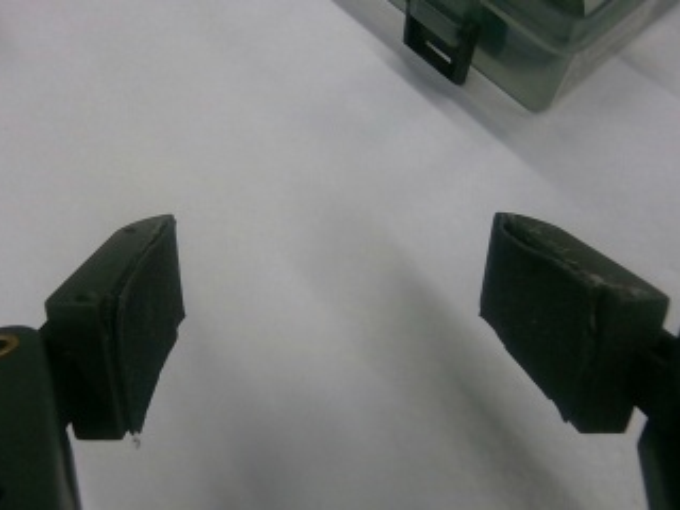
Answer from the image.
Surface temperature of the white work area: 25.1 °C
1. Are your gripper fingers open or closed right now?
My gripper fingers are open.
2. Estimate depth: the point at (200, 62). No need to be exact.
7 inches
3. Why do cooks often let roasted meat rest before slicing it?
Resting helps the meat hold on to more of its juices when it is cut.
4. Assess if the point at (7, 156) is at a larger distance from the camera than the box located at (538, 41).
yep
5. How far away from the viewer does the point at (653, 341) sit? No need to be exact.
3 inches
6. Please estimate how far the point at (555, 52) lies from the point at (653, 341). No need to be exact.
3 inches
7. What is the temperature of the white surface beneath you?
The white surface is at 25.1 °C.
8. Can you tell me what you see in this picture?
Two dark gripper fingers are over a plain white surface, with part of a translucent grey-green box with a black latch at the top right.
